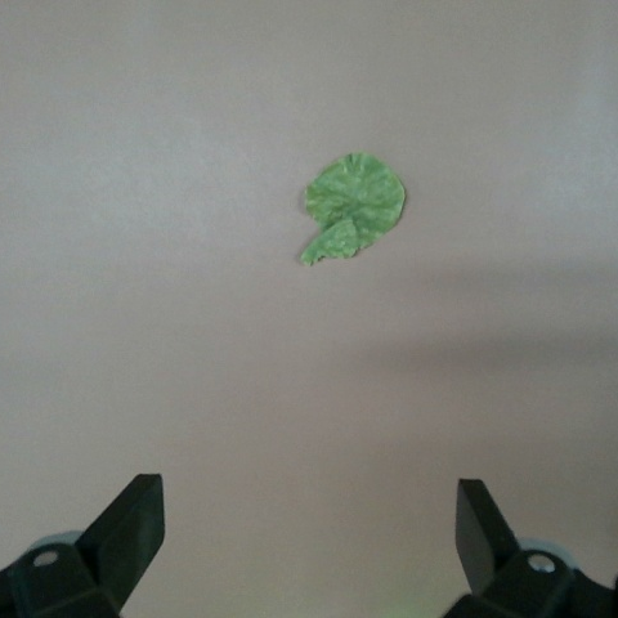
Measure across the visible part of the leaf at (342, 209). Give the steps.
Actual size ≈ 9.9 cm
Endpoints: (317, 178), (369, 243)
Size in pixels = √((369 − 317)² + (243 − 178)²) = 83 px
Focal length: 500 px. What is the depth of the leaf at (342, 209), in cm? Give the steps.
Depth = focal length × actual size ÷ size in pixels = 500 × 9.9 ÷ 83 = 59.6 cm
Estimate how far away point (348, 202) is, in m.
0.593
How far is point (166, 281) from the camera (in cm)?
61.2
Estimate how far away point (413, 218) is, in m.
0.604
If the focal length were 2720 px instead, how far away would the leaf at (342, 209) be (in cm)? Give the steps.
Depth = focal length × actual size ÷ size in pixels = 2720 × 9.9 ÷ 83 = 324.4 cm
